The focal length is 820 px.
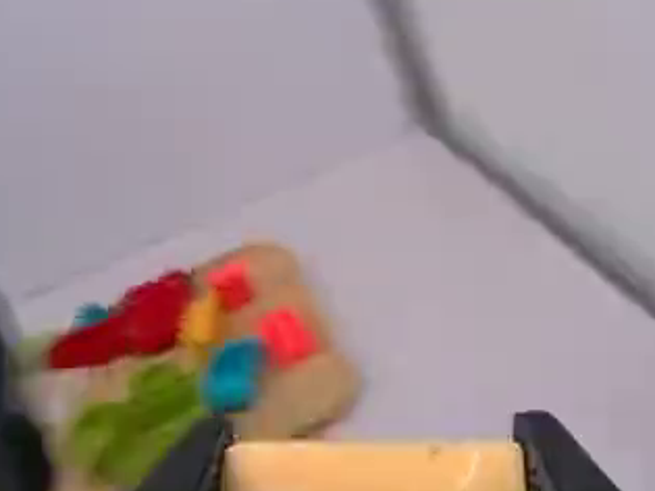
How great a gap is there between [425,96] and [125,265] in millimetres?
364

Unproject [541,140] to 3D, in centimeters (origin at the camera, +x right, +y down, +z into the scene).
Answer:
(17.1, -8.4, 63.9)

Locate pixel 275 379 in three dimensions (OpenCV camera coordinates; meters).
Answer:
(-0.036, 0.095, 0.600)

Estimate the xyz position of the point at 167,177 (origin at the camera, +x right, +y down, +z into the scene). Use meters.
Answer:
(-0.163, -0.071, 0.847)

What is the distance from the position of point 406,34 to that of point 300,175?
0.623 ft

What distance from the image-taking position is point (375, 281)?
2.193 feet

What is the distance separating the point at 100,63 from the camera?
0.778 m

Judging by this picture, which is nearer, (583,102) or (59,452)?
(583,102)

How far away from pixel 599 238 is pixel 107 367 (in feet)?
1.333

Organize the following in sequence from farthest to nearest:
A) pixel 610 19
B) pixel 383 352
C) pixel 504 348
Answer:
pixel 383 352
pixel 504 348
pixel 610 19

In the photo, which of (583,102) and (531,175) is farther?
(531,175)

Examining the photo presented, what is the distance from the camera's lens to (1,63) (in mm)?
753

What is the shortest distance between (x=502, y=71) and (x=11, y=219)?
0.496m

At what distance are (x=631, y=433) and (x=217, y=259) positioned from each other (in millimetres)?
434

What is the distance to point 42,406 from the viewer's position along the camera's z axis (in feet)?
2.178

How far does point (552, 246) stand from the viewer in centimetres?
62.3

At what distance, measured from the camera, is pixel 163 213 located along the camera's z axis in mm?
862

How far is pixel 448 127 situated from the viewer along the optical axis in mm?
866

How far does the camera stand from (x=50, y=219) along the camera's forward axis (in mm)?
832

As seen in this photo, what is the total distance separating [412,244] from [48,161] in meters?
0.369

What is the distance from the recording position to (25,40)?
75.0 cm

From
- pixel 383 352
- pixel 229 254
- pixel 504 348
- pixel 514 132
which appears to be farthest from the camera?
pixel 229 254
